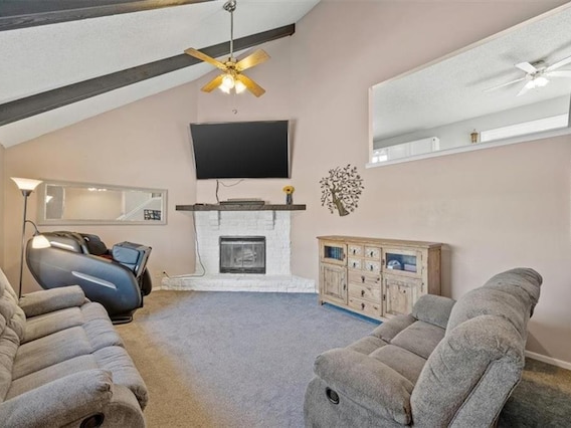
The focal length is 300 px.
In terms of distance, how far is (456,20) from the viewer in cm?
315

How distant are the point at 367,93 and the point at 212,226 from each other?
3317 millimetres

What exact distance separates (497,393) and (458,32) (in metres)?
3.48

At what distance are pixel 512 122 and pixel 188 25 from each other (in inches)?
149

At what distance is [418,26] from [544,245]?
106 inches

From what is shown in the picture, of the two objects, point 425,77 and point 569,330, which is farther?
point 425,77

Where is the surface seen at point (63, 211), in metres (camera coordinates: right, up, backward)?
(-3.17, 0.03, -4.19)

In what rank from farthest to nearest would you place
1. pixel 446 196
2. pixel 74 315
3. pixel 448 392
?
pixel 446 196, pixel 74 315, pixel 448 392

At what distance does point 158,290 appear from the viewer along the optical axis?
15.9ft

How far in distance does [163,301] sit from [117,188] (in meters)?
1.92

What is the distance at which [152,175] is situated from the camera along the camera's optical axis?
4.95 metres

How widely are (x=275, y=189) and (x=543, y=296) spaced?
12.3 ft

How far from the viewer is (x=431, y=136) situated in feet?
13.2

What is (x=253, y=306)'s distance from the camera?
4.08m

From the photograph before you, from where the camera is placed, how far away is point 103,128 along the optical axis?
14.6ft

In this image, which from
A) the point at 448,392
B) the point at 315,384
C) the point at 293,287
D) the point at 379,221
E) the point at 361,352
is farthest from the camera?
the point at 293,287

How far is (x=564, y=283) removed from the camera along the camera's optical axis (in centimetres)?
253

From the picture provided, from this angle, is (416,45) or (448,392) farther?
(416,45)

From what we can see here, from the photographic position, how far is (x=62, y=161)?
4.13 metres

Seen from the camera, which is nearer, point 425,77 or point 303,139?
point 425,77

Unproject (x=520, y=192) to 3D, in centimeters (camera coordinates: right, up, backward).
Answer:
(215, 20, -276)

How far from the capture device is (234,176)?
5212mm

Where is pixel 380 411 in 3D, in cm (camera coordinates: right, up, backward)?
(39, -82, -124)
